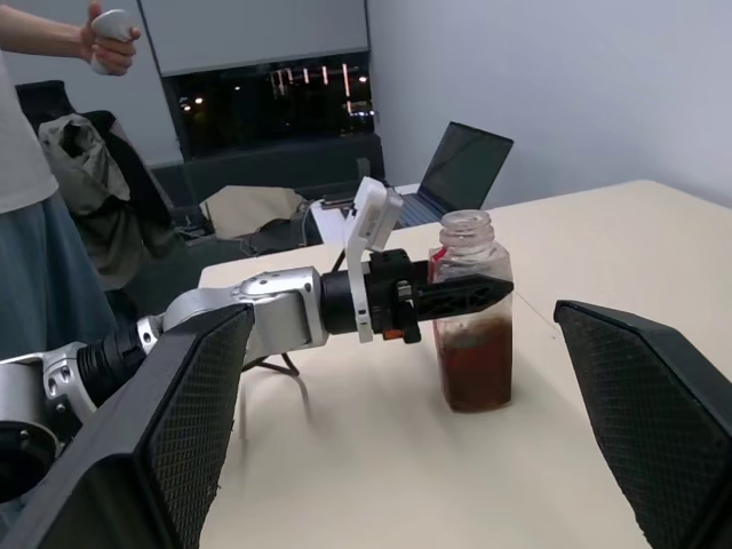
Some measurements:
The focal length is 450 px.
I want to know how far the spot at (x=585, y=312) is from the camera. A rough figure will do.
Answer:
4 in
From where this photo was taken, how far away is the spot at (x=40, y=185)? A rough figure will do.
Answer:
28 in
How far back from the lens is the spot at (x=70, y=38)? A rough figure will do.
Answer:
31 in
How far away from the viewer does the spot at (x=667, y=442) sit? A rough figure will do.
Answer:
3 in
I'd like the distance from the camera to the spot at (x=134, y=227). A rough figure will do.
Answer:
44 in
